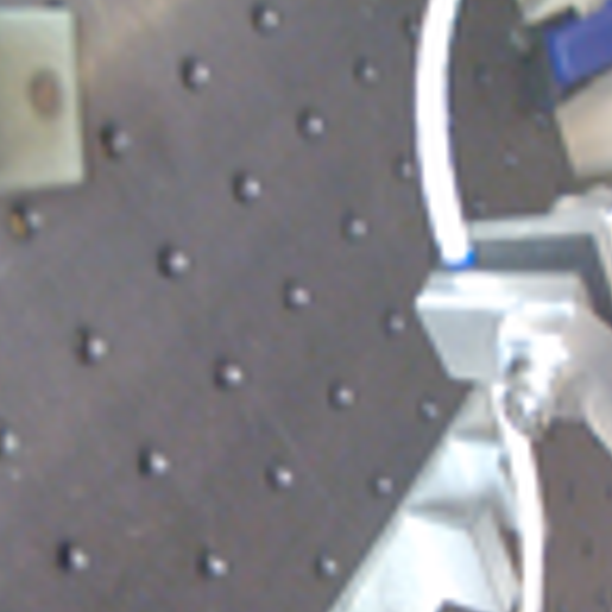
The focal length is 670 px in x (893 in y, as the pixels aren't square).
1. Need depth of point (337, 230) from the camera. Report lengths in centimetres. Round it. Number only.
18
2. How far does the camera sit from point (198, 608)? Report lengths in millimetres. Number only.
150
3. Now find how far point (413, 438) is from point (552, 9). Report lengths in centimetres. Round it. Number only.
16
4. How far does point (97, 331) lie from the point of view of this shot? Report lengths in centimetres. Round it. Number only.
14
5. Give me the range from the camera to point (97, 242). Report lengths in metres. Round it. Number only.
0.14
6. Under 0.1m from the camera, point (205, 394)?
no
